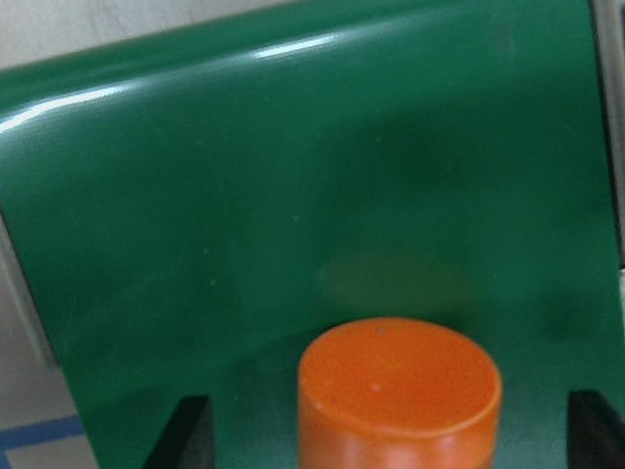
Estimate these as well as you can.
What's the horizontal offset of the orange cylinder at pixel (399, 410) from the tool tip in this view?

From here, 0.1 cm right.

